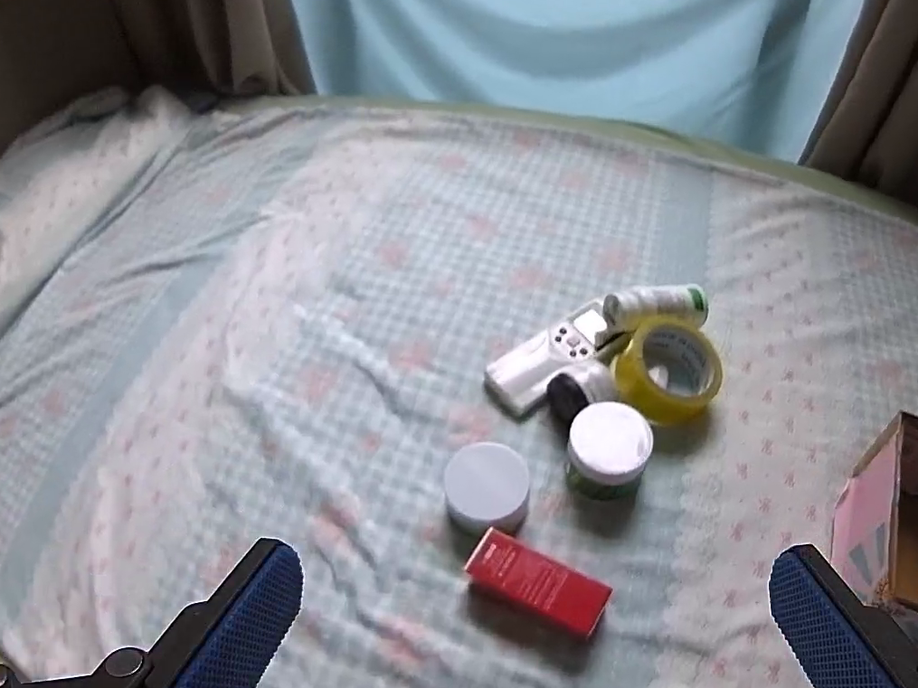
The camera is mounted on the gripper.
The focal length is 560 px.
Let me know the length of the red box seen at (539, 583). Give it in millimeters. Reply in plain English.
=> At full length, the red box seen at (539, 583) measures close to 107 millimeters.
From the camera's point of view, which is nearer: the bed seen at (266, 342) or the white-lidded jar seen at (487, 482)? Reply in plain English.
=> Between the bed seen at (266, 342) and the white-lidded jar seen at (487, 482), the one that comes first in depth is the white-lidded jar.
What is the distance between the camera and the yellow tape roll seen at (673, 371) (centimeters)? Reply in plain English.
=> The camera sees the yellow tape roll seen at (673, 371) at a depth of 55.9 centimeters.
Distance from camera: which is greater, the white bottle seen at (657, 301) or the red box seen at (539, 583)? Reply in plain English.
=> Looking at the white bottle seen at (657, 301) and the red box seen at (539, 583), the one further back is the white bottle.
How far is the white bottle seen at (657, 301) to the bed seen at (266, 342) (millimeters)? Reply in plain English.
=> From the white bottle seen at (657, 301) to the bed seen at (266, 342) it is 418 millimeters.
